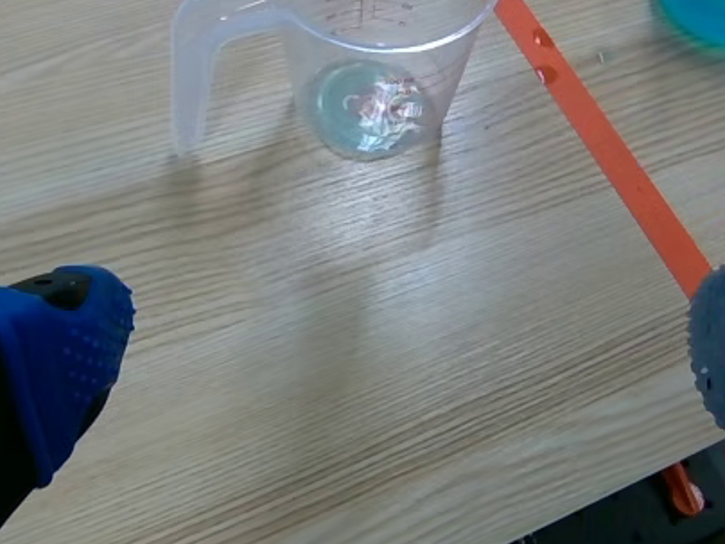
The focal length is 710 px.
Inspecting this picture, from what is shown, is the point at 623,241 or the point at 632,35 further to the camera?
the point at 632,35

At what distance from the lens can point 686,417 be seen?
297mm

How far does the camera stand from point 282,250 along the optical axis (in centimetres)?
31.8

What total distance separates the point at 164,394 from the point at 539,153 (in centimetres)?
21.0

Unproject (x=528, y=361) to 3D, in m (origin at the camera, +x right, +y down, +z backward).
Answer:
(0.071, 0.039, -0.303)

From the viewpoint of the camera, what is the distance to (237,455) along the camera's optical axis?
27.8cm

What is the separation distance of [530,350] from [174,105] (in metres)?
0.19

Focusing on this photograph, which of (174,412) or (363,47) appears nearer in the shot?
(363,47)

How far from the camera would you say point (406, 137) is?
0.33 metres

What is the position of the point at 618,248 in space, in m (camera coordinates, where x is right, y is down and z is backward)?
(0.119, -0.011, -0.329)

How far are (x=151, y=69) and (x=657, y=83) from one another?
0.27 meters

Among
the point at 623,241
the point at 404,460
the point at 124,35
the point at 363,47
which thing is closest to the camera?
the point at 363,47

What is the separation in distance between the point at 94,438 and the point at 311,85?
0.17 m

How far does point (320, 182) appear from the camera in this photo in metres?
0.34

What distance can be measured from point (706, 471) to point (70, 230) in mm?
293

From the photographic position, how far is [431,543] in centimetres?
26.9

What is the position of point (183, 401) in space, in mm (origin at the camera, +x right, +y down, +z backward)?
(-72, 53, -286)

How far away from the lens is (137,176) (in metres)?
0.33

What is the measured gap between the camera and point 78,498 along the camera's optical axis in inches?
10.49

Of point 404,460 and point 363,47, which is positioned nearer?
point 363,47

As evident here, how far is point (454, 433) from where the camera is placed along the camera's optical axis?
288mm

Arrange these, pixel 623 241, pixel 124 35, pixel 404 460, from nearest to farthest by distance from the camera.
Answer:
pixel 404 460
pixel 623 241
pixel 124 35

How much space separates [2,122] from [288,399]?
19.6 centimetres
